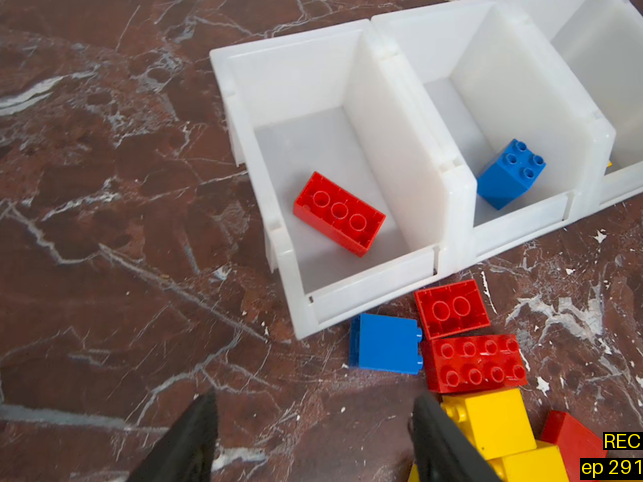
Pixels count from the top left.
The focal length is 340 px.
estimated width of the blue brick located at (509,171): 3.3 centimetres
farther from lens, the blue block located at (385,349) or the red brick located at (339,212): the red brick
